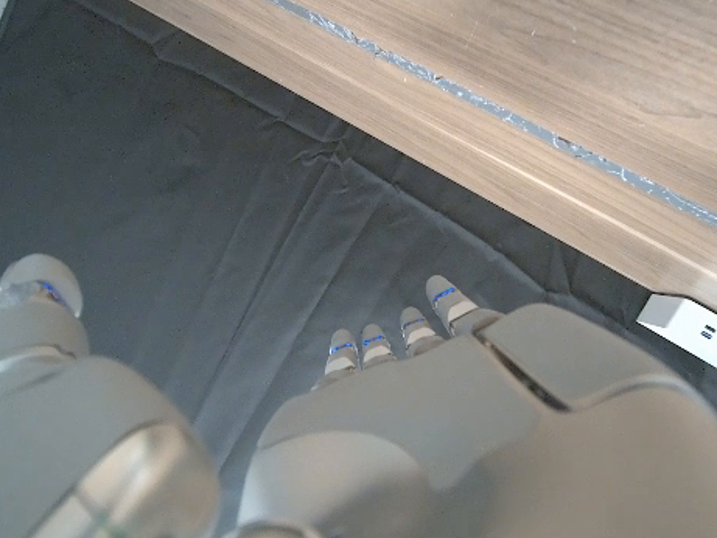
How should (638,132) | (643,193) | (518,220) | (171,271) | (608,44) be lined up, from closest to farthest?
1. (608,44)
2. (638,132)
3. (643,193)
4. (518,220)
5. (171,271)

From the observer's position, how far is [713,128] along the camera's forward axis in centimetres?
18.3

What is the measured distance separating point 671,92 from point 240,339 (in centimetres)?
61.2

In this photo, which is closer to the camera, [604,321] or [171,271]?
[604,321]

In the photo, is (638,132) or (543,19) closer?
(543,19)

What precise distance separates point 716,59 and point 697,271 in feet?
0.97

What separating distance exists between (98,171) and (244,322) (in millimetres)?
403

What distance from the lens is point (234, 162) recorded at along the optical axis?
2.069ft

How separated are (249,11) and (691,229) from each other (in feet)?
1.57

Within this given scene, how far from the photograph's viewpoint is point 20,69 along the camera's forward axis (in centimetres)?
73.8

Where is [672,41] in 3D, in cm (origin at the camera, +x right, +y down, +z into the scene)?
(14.1, -9.3, 15.4)

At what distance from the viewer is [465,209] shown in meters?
0.55

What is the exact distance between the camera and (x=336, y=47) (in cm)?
35.4

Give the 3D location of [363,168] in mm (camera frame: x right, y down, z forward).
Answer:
(9, -153, 582)

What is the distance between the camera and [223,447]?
24.63 inches

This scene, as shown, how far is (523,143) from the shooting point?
316 millimetres

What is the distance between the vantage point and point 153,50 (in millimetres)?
672

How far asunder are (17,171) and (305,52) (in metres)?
0.71

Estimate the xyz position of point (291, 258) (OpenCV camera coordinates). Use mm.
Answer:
(-114, -15, 605)

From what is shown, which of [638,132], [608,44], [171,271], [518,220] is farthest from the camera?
[171,271]

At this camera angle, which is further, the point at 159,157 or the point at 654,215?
the point at 159,157

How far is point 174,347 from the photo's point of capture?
64.9cm

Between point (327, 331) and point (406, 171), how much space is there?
0.28m
